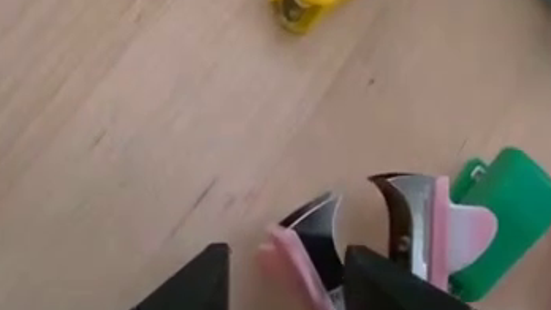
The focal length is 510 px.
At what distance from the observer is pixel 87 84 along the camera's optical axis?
120mm

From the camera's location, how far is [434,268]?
0.374ft

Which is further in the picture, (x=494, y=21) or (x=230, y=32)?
(x=494, y=21)

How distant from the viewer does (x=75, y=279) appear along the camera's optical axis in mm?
109

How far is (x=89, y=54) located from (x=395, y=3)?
0.087 meters

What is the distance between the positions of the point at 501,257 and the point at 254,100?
72mm

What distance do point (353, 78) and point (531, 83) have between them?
0.197 ft

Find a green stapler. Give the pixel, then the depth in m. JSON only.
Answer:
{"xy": [505, 219], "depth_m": 0.127}

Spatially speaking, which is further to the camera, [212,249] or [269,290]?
[269,290]

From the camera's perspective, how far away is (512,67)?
0.162 metres

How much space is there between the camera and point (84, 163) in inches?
4.55

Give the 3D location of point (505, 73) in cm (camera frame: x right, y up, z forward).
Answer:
(6.9, 2.4, 16.1)

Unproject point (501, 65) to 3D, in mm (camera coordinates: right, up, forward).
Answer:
(68, 27, 161)

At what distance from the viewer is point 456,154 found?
0.489ft

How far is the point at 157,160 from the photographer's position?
0.398ft

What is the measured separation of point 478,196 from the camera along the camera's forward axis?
13.1 centimetres

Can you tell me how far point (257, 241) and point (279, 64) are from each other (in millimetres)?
47

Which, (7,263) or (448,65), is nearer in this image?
(7,263)
